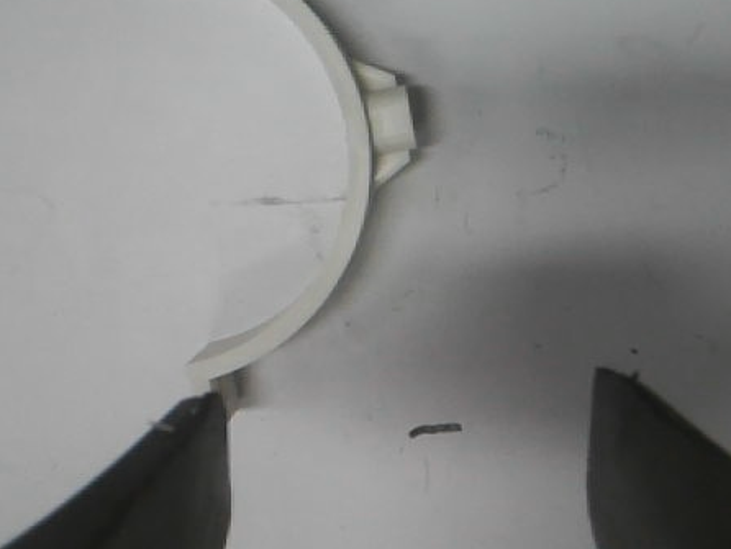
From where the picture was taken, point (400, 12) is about 8.8 in away.
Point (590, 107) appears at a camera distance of 8.8 in.
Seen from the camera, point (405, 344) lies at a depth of 9.4 in.
